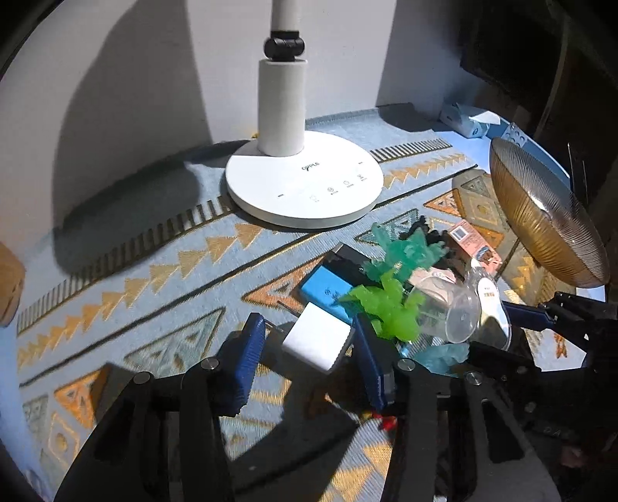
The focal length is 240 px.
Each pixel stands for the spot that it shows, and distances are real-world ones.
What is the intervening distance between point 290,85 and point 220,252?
6.13 inches

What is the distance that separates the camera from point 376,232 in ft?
0.44

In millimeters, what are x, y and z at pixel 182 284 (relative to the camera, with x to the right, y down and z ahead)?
(-91, 20, 157)

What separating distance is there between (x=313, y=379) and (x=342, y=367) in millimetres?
19

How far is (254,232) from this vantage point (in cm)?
18.9

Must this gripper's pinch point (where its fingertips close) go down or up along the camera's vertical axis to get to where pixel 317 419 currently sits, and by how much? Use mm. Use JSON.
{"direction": "down", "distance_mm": 57}

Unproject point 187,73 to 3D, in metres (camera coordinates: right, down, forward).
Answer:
(-0.122, -0.189, 0.165)

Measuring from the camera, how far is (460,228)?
7.19 inches

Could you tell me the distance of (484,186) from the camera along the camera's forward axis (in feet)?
0.90

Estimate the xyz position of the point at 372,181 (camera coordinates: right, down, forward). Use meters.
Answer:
(0.063, -0.073, 0.214)

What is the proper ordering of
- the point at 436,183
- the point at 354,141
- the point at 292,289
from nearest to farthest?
1. the point at 292,289
2. the point at 436,183
3. the point at 354,141

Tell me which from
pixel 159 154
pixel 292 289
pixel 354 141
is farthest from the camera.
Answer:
pixel 354 141

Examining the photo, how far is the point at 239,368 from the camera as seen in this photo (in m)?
0.08

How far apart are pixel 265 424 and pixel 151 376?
7.4cm

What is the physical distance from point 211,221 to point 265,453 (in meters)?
0.18

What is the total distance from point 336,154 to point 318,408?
0.23 metres

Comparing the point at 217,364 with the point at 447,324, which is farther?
the point at 447,324

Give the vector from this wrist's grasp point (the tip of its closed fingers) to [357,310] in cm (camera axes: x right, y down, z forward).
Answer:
(3.1, -0.3, 0.8)

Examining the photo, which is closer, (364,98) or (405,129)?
(364,98)

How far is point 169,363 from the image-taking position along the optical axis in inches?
4.85

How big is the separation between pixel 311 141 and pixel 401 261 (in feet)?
0.62

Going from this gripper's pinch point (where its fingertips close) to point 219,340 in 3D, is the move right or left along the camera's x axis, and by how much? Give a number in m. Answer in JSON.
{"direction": "left", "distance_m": 0.054}

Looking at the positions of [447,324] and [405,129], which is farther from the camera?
[405,129]

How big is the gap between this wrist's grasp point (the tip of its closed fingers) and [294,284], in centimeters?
3.8

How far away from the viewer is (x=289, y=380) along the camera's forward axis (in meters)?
0.13

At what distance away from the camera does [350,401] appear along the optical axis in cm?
12.0

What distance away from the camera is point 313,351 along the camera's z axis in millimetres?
106
